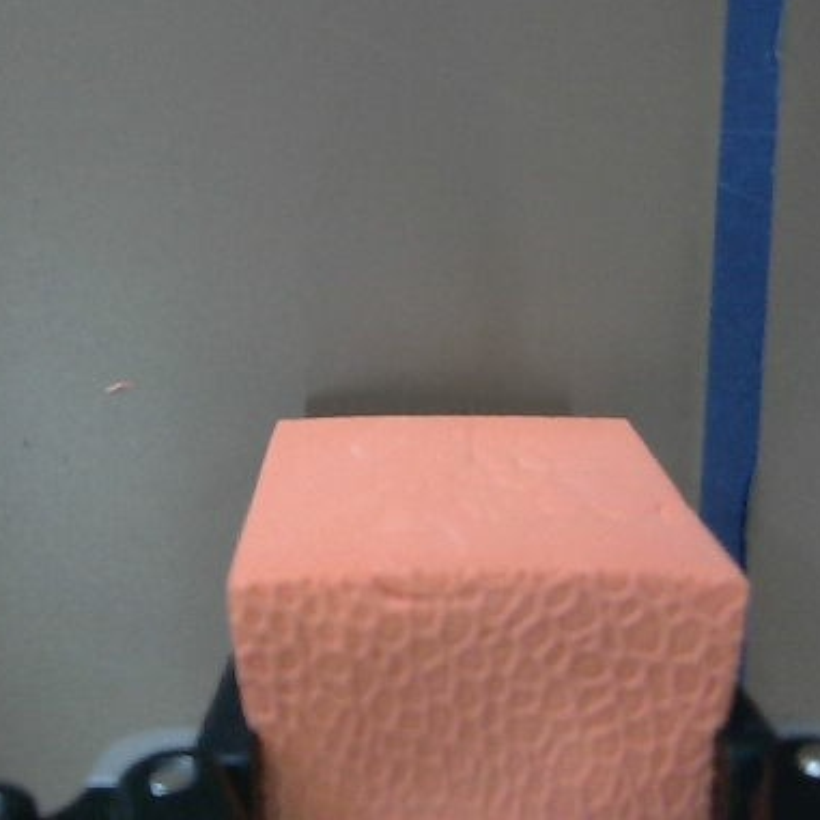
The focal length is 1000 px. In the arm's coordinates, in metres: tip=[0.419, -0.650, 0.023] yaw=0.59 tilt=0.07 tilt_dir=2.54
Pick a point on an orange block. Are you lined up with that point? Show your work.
Orange block: pixel (487, 614)
Going straight down, the gripper lands at: (463, 667)
Gap right in the image ~ 0.002 m
Gap up in the image ~ 0.021 m
Image right, in the arm's axes = (cos(yaw), sin(yaw)) = (cos(0.59), sin(0.59)) = (0.831, 0.556)
Image up, in the arm's axes = (-sin(yaw), cos(yaw)) = (-0.556, 0.831)
Move = gap right * image right + gap up * image up = 0.002 * (0.831, 0.556) + 0.021 * (-0.556, 0.831) = (-0.010, 0.019) m
Goal = tip + move = (0.419, -0.650) + (-0.010, 0.019) = (0.409, -0.631) m
Length of the move = sqrt((-0.010)**2 + 0.019**2) = 0.021 m
Lined up (within 0.02 m)? 0.021 >= 0.02, so no
